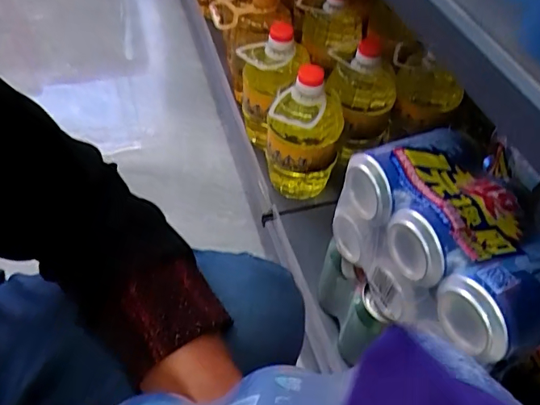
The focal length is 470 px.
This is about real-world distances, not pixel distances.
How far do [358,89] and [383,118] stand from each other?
2.27 inches

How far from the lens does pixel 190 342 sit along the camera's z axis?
288mm

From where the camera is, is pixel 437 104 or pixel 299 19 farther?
pixel 299 19

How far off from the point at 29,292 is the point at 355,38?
623 mm

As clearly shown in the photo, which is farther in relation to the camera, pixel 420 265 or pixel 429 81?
pixel 429 81

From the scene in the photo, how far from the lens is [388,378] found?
0.515 feet

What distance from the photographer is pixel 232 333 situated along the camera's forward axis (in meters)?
0.319

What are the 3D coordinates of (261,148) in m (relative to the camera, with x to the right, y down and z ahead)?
(-0.014, -0.086, 0.744)

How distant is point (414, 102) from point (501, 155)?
171 millimetres

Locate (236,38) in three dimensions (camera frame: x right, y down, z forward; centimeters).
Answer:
(-5.3, -25.9, 74.2)

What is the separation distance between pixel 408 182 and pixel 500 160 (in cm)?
22.4

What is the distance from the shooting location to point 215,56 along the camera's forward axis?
0.899 meters

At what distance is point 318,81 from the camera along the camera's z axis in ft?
1.843

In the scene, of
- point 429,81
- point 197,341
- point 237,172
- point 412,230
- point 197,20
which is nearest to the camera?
point 197,341

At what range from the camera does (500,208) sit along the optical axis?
1.173ft

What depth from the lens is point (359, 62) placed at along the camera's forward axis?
62.2cm

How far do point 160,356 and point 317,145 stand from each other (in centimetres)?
35.7

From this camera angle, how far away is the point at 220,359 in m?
0.291

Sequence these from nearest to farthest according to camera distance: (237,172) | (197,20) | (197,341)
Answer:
(197,341) → (237,172) → (197,20)

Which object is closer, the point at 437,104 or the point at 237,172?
the point at 437,104

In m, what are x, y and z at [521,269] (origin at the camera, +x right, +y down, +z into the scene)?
(0.178, 0.048, 0.322)

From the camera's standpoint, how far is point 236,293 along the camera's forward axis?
0.344m

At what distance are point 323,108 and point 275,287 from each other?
0.309 meters
